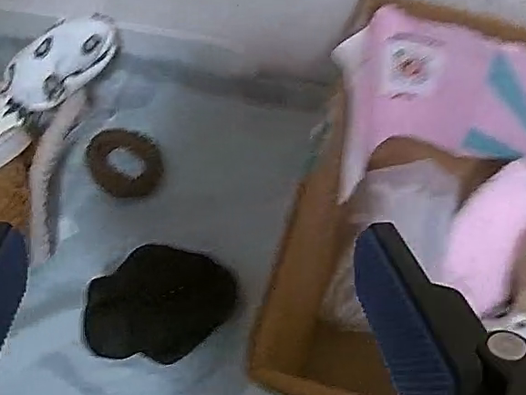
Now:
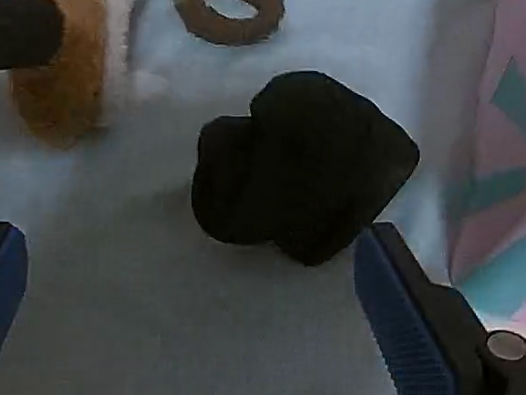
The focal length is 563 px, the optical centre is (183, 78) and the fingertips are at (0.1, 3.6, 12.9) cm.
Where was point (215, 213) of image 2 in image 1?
[98, 339]
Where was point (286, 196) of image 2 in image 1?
[142, 327]
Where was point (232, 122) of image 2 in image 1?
[107, 280]
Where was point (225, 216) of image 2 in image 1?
[105, 340]
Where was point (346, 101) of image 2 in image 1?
[181, 266]
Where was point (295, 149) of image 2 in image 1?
[152, 295]
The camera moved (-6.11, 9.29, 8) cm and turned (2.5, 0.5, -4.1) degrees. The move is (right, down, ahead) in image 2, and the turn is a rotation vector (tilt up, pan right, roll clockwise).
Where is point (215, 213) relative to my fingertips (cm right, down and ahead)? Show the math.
In image 1: (98, 339)
Lens distortion: too large to triangulate
Depth by eye ≈ 16.4 cm
Right of the camera = (x − centre x) × depth / focal length = (215 − 183) × 16.4 / 563 = 0.9 cm
Down from the camera = (y − centre y) × depth / focal length = (213 − 78) × 16.4 / 563 = 3.9 cm
Offset = (right, down, depth) − fingertips = (0.9, 3.9, 16.4) − (0.1, 3.6, 12.9) = (0.8, 0.3, 3.5) cm
Is that point where the fingertips would close? no
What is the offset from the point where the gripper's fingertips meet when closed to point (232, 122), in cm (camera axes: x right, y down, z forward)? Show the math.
In image 1: (107, 280)
Lens distortion: too large to triangulate
Depth by eye ≈ 17.0 cm
Right of the camera = (x − centre x) × depth / focal length = (232 − 183) × 17.0 / 563 = 1.5 cm
Down from the camera = (y − centre y) × depth / focal length = (122 − 78) × 17.0 / 563 = 1.3 cm
Offset = (right, down, depth) − fingertips = (1.5, 1.3, 17.0) − (0.1, 3.6, 12.9) = (1.4, -2.3, 4.1) cm
Is that point where the fingertips would close? no
